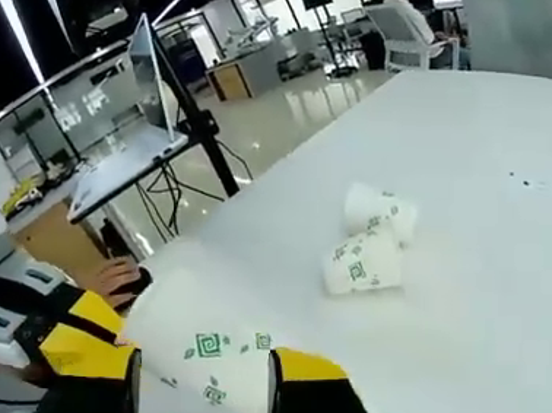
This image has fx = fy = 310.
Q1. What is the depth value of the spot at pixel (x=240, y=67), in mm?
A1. about 4441 mm

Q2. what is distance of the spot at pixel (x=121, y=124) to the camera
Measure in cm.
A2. about 521.8 cm

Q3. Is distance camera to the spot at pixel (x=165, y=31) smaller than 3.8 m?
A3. no

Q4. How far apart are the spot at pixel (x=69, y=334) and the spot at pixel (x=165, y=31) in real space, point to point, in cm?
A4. about 653.3 cm

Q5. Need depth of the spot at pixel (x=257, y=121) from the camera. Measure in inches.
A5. about 143.4 in

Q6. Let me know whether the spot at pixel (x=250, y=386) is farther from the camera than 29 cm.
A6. no

